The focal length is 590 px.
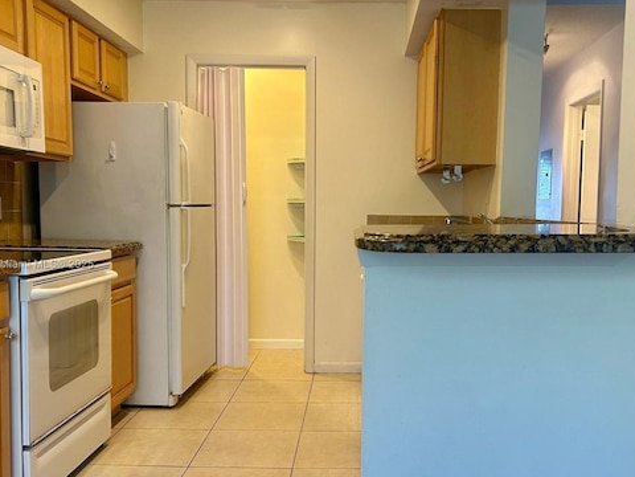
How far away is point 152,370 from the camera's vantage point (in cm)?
320

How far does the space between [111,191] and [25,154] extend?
1.49ft

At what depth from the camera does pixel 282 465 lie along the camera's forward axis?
248cm

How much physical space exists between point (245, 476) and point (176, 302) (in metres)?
1.14

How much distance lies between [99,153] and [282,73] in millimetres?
1788

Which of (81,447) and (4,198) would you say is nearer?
(81,447)

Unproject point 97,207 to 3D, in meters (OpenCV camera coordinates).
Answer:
(-1.15, -0.16, 3.20)

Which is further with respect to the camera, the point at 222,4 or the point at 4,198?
the point at 222,4

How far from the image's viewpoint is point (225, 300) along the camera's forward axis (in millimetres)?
3995

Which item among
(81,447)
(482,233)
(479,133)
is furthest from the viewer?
(479,133)

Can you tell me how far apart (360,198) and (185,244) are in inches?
47.3

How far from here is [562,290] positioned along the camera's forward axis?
4.39 ft

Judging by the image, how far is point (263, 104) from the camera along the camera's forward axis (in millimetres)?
4557

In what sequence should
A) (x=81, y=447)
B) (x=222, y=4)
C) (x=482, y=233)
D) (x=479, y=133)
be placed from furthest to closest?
(x=222, y=4)
(x=479, y=133)
(x=81, y=447)
(x=482, y=233)

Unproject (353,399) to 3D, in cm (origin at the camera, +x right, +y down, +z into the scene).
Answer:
(21, 92, 336)

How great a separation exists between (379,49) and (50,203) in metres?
2.15

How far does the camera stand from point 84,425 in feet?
8.00

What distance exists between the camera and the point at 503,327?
1.35 meters

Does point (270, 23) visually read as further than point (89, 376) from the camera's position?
Yes

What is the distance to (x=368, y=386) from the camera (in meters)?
1.37

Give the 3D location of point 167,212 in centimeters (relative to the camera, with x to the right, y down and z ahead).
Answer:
(-79, -13, 318)

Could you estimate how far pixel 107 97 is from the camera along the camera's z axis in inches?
142

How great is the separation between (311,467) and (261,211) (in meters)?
2.45
